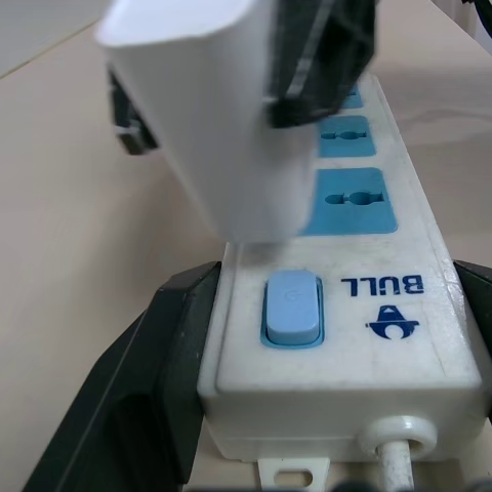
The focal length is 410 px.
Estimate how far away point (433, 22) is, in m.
0.39
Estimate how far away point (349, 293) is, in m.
0.09
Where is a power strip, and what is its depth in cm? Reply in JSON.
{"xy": [399, 369], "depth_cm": 7.7}
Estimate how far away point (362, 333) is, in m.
0.08
